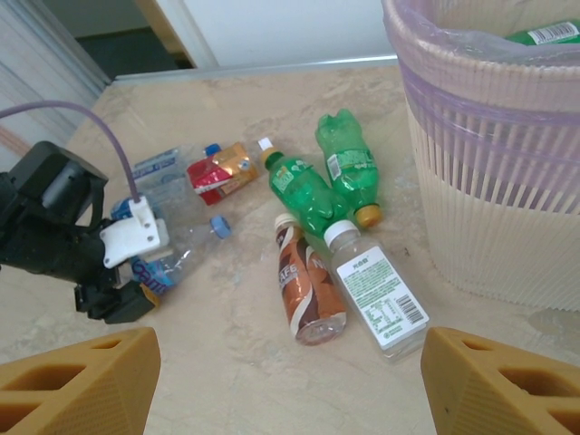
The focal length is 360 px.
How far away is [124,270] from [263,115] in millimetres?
336

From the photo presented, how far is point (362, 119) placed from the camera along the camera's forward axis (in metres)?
0.542

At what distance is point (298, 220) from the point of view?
44.8 centimetres

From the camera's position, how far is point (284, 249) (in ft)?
1.379

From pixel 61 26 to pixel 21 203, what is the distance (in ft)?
2.183

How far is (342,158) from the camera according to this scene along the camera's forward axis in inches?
17.34

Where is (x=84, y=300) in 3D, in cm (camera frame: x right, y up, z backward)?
(-23.4, -9.8, -40.9)

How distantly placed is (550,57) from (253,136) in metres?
0.509

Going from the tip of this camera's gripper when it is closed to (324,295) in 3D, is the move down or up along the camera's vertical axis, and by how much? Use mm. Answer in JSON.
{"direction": "down", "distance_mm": 48}

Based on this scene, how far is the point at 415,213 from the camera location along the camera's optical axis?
1.428 ft

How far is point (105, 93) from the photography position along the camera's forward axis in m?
0.843

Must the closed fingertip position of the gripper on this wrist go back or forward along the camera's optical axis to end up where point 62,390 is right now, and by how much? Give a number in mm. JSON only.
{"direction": "back", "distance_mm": 32}

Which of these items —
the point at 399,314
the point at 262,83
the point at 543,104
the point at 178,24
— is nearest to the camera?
the point at 543,104

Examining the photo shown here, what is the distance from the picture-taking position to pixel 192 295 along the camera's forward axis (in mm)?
478

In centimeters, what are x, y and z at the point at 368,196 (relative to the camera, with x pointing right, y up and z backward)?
(9.7, 2.3, -43.2)

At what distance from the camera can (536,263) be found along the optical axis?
25.9 cm

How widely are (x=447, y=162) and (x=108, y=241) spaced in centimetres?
37.1

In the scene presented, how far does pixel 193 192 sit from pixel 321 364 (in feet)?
0.942

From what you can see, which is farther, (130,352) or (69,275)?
(69,275)

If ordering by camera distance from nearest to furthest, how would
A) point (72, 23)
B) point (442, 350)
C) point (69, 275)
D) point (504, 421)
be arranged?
1. point (504, 421)
2. point (442, 350)
3. point (69, 275)
4. point (72, 23)

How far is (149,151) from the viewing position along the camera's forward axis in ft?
2.205

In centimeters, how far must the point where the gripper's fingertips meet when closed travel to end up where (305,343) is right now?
29.2

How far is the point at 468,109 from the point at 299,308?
0.831 feet

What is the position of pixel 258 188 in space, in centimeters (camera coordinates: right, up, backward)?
(-4.4, 3.9, -53.6)

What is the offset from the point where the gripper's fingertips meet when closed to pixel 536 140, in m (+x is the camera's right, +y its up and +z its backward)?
(0.105, 0.066, -0.057)

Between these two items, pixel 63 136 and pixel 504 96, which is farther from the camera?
pixel 63 136

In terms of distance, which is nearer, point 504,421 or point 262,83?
point 504,421
